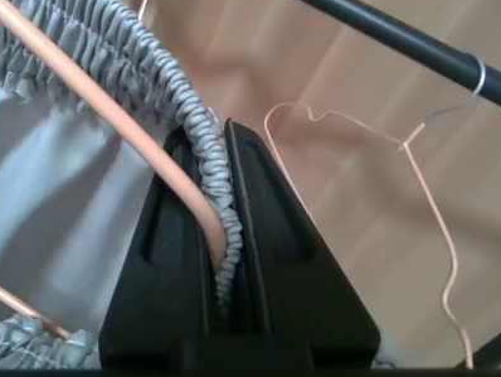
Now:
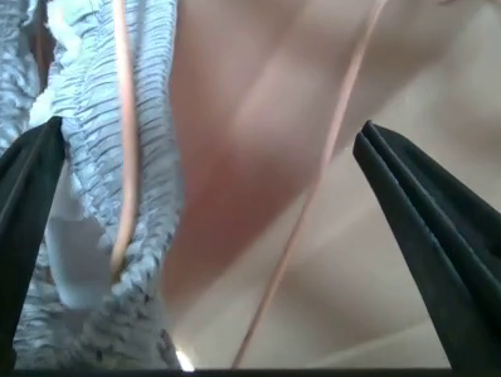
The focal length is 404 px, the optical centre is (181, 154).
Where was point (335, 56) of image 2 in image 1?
[309, 120]
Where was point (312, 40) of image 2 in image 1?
[296, 112]
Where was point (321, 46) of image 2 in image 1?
[301, 114]
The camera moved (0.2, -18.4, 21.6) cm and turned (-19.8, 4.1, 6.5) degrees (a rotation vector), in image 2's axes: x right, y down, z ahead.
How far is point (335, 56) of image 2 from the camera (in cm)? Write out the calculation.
Same point in image 1: (309, 120)
Lens distortion: small
Without the rotation = (309, 120) rotated by (19.8, -4.1, -6.5) degrees = (275, -43)
Shift in y = -43 - 56 = -99 px
Pixels from centre = -43 - 154 = -197 px
Depth = (focal length * move down - pixels from centre * move ahead) / shift = (404 * (-18.4) - (-197) * 21.6) / (-99) = (-7433.6 - (-4255.2)) / (-99) = -3178.4 / (-99) = 32.1 cm
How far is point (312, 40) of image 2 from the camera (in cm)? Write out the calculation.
Same point in image 1: (296, 112)
Lens distortion: small
Without the rotation = (296, 112) rotated by (19.8, -4.1, -6.5) degrees = (261, -51)
Shift in y = -51 - 40 = -91 px
Pixels from centre = -51 - 154 = -205 px
Depth = (focal length * move down - pixels from centre * move ahead) / shift = (404 * (-18.4) - (-205) * 21.6) / (-91) = (-7433.6 - (-4428)) / (-91) = -3005.6 / (-91) = 33.0 cm
